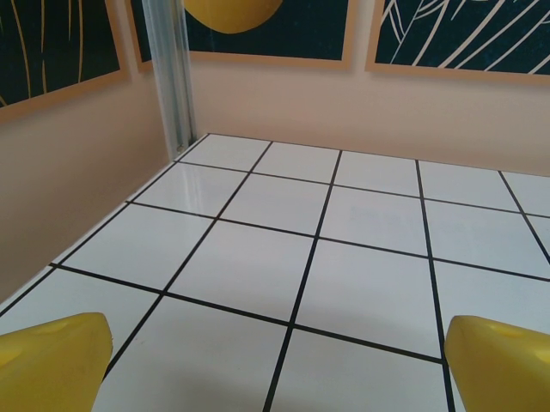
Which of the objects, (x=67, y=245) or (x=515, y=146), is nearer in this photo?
(x=67, y=245)

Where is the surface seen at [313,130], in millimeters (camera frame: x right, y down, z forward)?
(58, -113, 491)

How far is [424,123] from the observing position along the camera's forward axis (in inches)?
17.52

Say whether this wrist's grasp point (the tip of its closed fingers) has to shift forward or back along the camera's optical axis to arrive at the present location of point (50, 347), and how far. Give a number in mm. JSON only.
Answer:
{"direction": "back", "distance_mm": 22}

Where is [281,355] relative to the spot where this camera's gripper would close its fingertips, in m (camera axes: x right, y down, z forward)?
(0.004, 0.060, 0.121)

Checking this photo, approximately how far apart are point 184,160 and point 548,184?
1.472 ft

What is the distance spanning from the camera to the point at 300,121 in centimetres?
49.1

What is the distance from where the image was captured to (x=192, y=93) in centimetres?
51.4

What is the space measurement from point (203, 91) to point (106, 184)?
0.206 m

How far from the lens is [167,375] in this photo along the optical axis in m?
0.203

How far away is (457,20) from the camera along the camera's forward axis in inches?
15.01

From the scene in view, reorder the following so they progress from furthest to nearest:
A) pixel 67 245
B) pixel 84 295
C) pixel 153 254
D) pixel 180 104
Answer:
pixel 180 104 > pixel 67 245 > pixel 153 254 > pixel 84 295

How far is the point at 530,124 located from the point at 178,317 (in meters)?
0.457

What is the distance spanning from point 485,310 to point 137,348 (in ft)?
0.805

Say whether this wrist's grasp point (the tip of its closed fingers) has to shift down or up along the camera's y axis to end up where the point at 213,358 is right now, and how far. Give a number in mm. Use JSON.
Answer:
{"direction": "down", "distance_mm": 61}

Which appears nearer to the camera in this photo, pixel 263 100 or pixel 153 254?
pixel 153 254

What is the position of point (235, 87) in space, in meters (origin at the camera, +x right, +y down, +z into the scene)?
(-0.056, -0.176, 0.493)

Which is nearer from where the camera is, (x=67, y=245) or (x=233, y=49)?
(x=67, y=245)

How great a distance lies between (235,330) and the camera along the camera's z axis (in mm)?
230

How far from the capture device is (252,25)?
1.453ft

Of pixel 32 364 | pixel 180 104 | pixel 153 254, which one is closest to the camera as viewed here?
pixel 32 364

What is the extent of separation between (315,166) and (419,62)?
0.587 feet

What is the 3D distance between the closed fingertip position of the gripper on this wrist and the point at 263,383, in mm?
127

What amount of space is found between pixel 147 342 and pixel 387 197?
27.6cm

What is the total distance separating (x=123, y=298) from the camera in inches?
9.92

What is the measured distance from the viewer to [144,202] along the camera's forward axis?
0.360 metres

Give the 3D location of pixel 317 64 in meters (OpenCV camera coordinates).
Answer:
(0.058, -0.189, 0.446)
